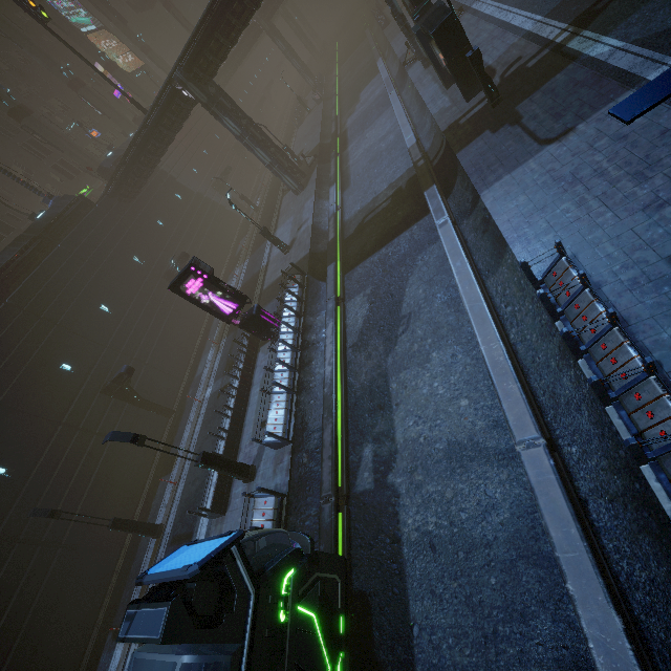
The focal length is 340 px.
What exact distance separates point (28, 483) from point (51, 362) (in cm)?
732

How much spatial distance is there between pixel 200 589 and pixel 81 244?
28.8m

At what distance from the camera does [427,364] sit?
1212cm

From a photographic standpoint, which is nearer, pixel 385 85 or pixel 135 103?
pixel 135 103

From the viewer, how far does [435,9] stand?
16.0 meters

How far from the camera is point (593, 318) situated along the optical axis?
7.36 m

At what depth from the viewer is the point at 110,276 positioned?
27062 mm

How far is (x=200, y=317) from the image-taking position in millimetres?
31891

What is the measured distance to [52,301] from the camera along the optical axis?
22.9 metres

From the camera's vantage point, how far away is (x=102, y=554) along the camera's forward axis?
19000mm

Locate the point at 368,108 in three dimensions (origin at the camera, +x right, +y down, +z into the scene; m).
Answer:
(3.20, -22.01, 32.53)

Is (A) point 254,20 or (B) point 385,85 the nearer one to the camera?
(B) point 385,85

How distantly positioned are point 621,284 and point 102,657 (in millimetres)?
24901

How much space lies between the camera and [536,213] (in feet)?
35.0

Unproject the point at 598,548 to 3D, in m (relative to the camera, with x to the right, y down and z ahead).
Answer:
(5.19, 4.22, 6.63)

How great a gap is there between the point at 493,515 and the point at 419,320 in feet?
23.8

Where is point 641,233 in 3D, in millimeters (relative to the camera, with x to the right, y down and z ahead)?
(7416, -2480, 8141)

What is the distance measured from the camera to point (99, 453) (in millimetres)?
20859

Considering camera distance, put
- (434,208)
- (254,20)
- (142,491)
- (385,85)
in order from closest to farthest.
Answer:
1. (434,208)
2. (142,491)
3. (385,85)
4. (254,20)

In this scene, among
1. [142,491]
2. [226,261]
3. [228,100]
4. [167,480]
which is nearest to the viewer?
[167,480]

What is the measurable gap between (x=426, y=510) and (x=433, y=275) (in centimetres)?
901

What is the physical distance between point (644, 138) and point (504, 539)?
37.2 ft

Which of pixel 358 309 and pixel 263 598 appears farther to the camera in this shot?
pixel 358 309
